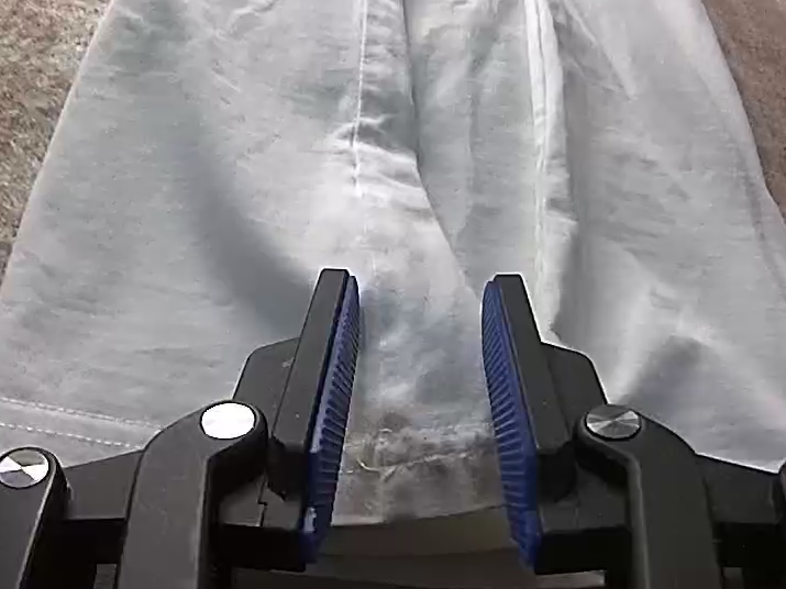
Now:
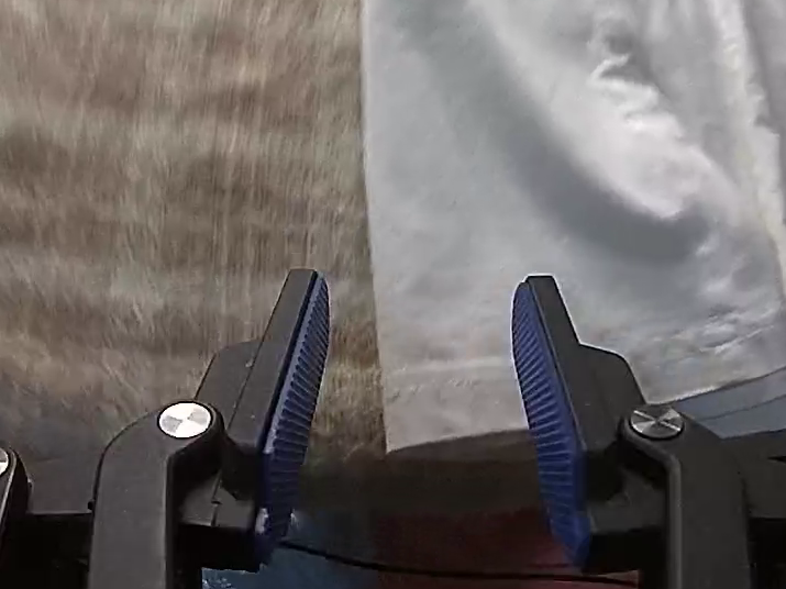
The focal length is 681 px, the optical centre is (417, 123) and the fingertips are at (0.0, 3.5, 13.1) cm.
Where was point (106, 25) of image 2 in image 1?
out of view
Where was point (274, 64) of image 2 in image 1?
out of view
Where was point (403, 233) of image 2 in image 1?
[32, 265]
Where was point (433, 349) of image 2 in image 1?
[18, 387]
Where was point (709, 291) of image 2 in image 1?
[384, 395]
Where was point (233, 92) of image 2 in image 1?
out of view
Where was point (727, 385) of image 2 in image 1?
[394, 519]
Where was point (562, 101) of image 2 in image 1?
[271, 156]
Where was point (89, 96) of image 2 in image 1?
out of view
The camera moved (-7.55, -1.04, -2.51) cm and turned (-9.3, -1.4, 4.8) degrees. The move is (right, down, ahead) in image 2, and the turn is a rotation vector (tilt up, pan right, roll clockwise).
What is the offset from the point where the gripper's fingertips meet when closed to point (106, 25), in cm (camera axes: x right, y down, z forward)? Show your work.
Match in image 1: out of view, so can't triangulate
Depth ≈ 18.0 cm
Right of the camera ≈ -9.0 cm
Down from the camera ≈ -2.8 cm
Offset = (right, down, depth) - fingertips = (-9.0, -2.8, 18.0) - (0.0, 3.5, 13.1) = (-9.0, -6.3, 4.9) cm
If I closed now, would that point be between the fingertips? no
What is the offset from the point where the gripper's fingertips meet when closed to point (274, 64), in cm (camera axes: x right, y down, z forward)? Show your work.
Match in image 1: out of view, so can't triangulate
Depth ≈ 18.7 cm
Right of the camera = (x - centre x) × depth / focal length = (274 - 417) × 18.7 / 681 = -3.9 cm
Down from the camera = (y - centre y) × depth / focal length = (64 - 123) × 18.7 / 681 = -1.6 cm
Offset = (right, down, depth) - fingertips = (-3.9, -1.6, 18.7) - (0.0, 3.5, 13.1) = (-3.9, -5.1, 5.6) cm
If I closed now, would that point be between the fingertips? no
